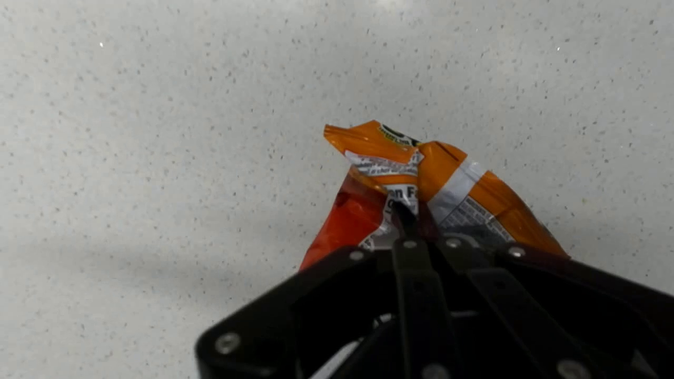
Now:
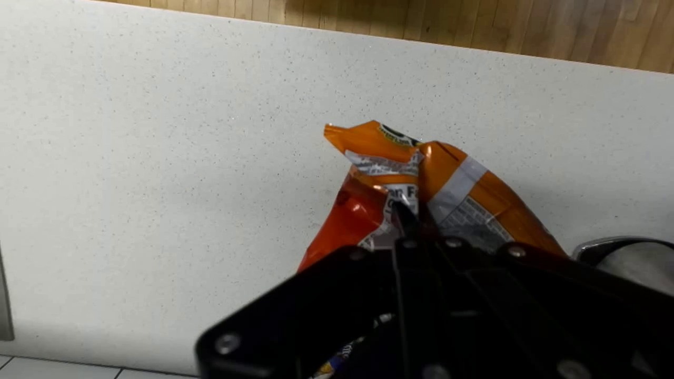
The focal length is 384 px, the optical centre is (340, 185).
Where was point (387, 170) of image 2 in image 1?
moved
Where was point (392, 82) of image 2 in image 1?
[484, 26]
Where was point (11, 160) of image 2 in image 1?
out of view
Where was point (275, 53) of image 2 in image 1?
out of view
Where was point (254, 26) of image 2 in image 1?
out of view
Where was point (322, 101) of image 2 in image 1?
[338, 51]
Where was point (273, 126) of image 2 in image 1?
[231, 93]
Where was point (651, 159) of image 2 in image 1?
out of view
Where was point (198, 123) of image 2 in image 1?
[75, 74]
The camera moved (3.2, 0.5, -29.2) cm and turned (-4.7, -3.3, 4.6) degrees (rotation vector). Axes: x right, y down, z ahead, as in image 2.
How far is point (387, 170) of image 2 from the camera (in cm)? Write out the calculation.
Same point in image 1: it moved, so can't triangulate
Depth by eye ≈ 16.8 cm
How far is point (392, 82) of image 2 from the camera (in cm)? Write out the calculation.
Same point in image 1: (484, 26)
Lens distortion: small
Without the rotation = (484, 26) rotated by (4.7, 3.3, -4.6) degrees = (501, -29)
Parallax in y = -29 - 82 = -111 px
Pixels from centre = -29 - 185 = -214 px
Depth = (focal length · move down - pixels from centre · move ahead) / parallax = (384 · 0.5 - (-214) · (-29.2)) / (-111) = (192 - 6248.8) / (-111) = -6056.8 / (-111) = 54.6 cm
